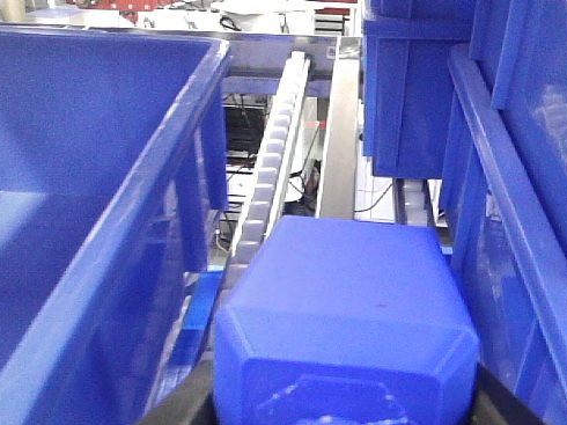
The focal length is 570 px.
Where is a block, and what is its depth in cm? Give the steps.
Pixel: (343, 314)
Endpoints: (213, 383), (474, 391)
Size in pixels = √((474 - 213)² + (391 - 383)²) = 261 px
Actual size ≈ 4.5 cm
Depth = focal length · actual size / size in pixels = 570 · 4.5 / 261 = 9.8 cm
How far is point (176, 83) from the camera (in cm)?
53.9
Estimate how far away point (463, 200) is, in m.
0.483
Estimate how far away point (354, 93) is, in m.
0.828
